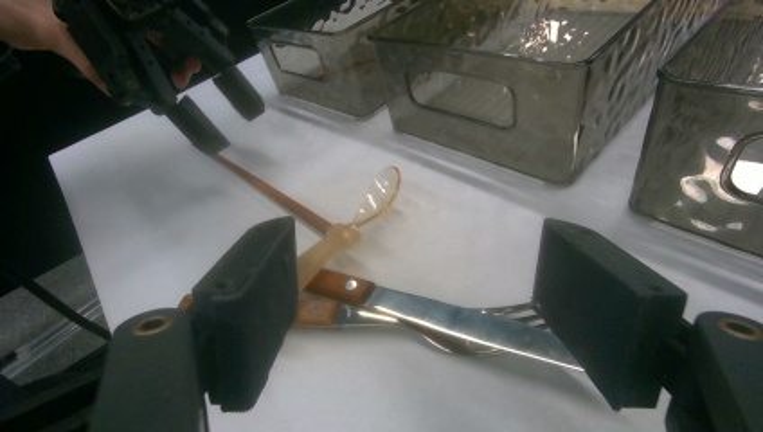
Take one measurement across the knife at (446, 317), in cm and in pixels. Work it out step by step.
Actual size ~ 1.3 cm
Edge pixels: (442, 332), (450, 304)
Size in the image = sqrt((450 - 442)**2 + (332 - 304)**2) = 29 px
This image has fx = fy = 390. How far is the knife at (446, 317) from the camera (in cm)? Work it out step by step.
Depth = focal length * actual size / size in the image = 390 * 1.3 / 29 = 17.5 cm
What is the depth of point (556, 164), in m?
0.223
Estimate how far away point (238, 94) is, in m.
0.307
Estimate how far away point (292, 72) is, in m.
0.377
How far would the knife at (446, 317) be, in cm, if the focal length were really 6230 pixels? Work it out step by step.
Depth = focal length * actual size / size in the image = 6230 * 1.3 / 29 = 279.3 cm
